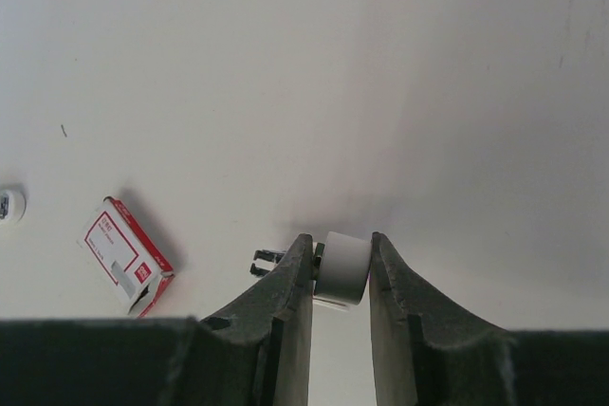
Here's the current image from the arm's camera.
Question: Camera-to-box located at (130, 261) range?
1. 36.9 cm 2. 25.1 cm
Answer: 2. 25.1 cm

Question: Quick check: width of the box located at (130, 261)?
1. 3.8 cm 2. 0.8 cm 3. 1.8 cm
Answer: 1. 3.8 cm

